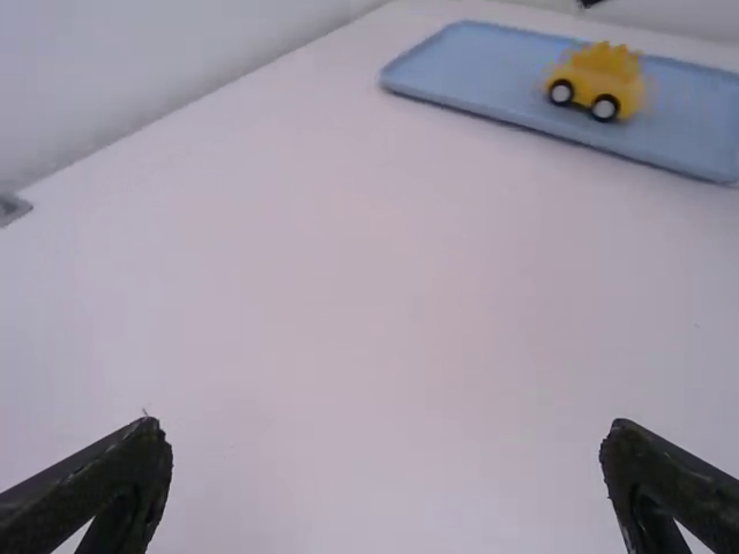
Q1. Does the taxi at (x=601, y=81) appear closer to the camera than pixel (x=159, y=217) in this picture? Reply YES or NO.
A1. NO

